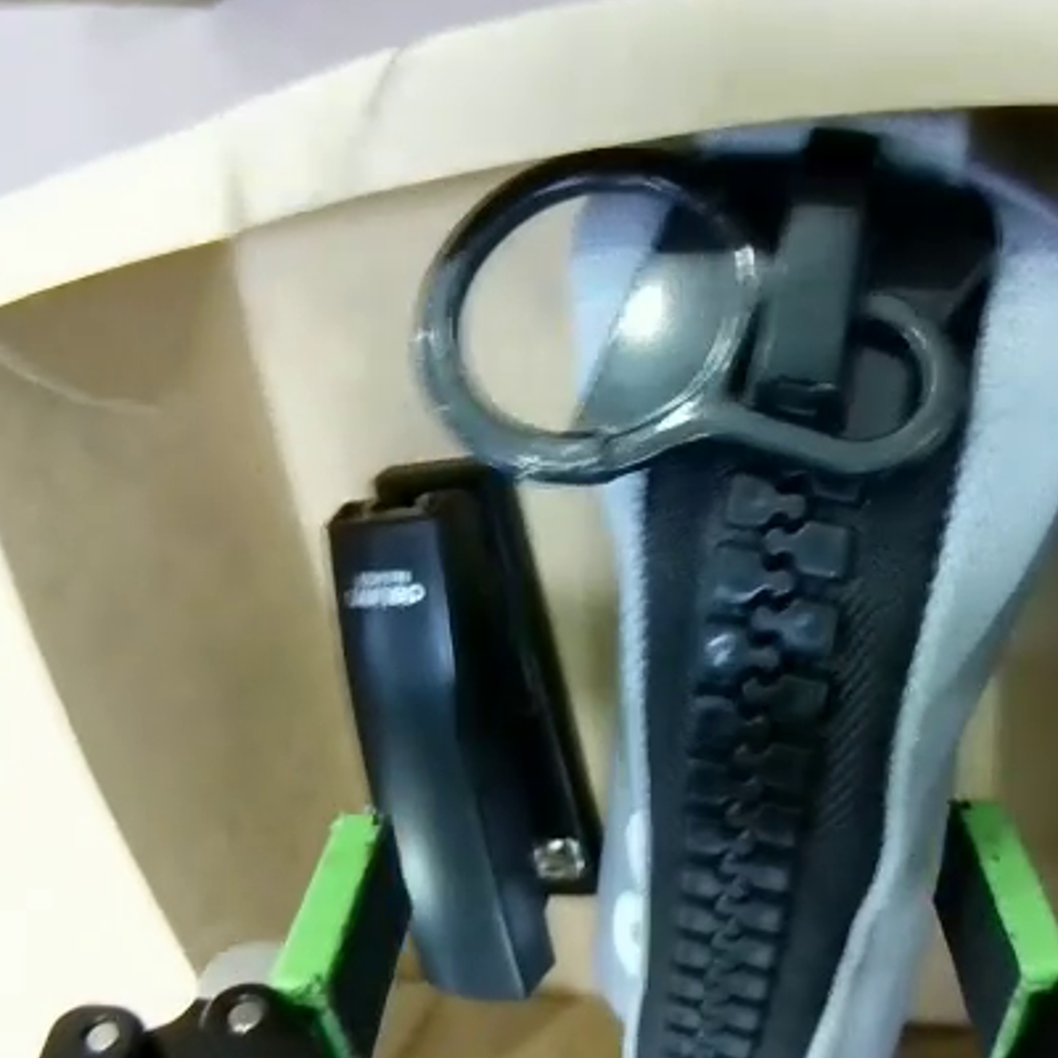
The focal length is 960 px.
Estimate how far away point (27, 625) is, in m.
0.151
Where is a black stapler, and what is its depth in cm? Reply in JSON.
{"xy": [448, 728], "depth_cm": 18.5}
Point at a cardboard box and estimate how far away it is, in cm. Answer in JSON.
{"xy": [88, 601], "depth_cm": 16.4}
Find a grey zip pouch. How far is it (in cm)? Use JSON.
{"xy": [778, 728], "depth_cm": 10.5}
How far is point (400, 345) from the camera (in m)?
0.196
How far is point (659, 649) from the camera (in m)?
0.106
